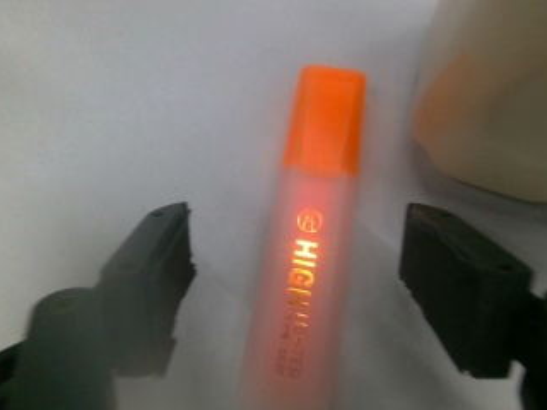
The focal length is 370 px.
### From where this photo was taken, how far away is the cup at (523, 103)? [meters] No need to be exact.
The cup at (523, 103) has a depth from the camera of 0.08 meters.

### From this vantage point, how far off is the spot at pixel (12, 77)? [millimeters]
The spot at pixel (12, 77) has a depth from the camera of 145 millimeters.

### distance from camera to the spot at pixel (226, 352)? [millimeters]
From where the picture was taken, the spot at pixel (226, 352) is about 111 millimeters away.

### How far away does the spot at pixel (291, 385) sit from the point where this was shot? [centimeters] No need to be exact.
From where the picture was taken, the spot at pixel (291, 385) is about 9 centimeters away.

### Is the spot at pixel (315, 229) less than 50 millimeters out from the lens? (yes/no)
no

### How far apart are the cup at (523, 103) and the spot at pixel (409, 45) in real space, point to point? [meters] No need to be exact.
Measured in 3D, the distance from the cup at (523, 103) to the spot at pixel (409, 45) is 0.08 meters.

